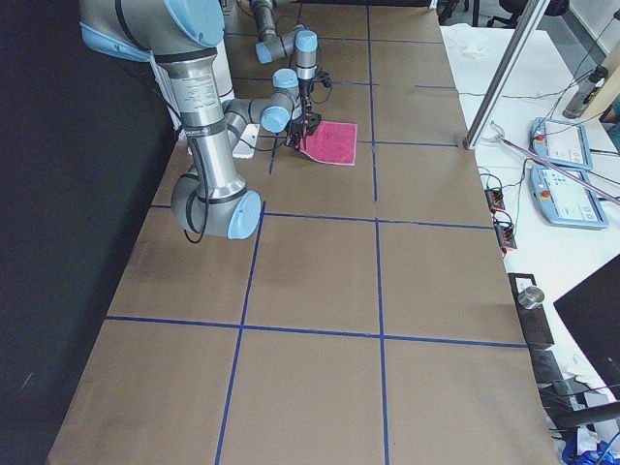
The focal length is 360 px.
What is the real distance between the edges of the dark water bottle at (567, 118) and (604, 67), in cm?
24.6
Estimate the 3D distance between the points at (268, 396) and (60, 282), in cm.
63.5
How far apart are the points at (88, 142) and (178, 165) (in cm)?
39.0
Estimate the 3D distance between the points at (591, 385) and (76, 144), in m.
1.570
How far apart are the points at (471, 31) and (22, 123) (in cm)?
233.9
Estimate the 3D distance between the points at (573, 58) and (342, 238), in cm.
360.5
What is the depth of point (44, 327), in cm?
92.1
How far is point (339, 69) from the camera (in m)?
1.771
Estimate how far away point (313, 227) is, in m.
1.224
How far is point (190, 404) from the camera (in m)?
0.908
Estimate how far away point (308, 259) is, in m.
1.150
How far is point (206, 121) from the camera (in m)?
0.722
